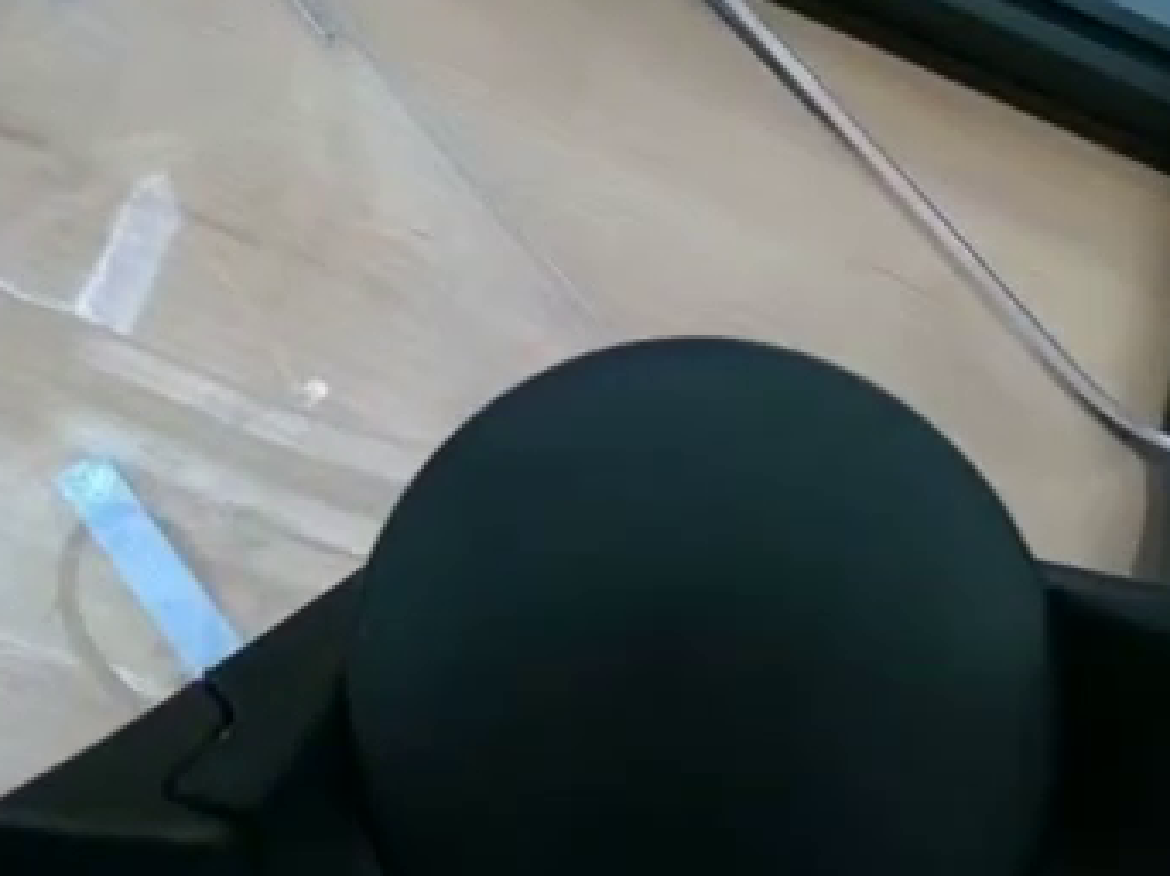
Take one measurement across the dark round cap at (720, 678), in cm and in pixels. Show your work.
Actual size ≈ 4.6 cm
Edge pixels: (350, 674), (1051, 682)
Apparent size = √((1051 - 350)² + (682 - 674)²) = 701 px
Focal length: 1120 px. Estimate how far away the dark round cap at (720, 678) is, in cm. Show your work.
Distance from the camera = focal length · actual size / apparent size = 1120 · 4.6 / 701 = 7.3 cm
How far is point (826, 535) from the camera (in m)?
0.073
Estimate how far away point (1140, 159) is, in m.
0.251
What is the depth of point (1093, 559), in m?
0.220
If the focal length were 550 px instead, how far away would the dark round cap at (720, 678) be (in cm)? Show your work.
Distance from the camera = focal length · actual size / apparent size = 550 · 4.6 / 701 = 3.6 cm
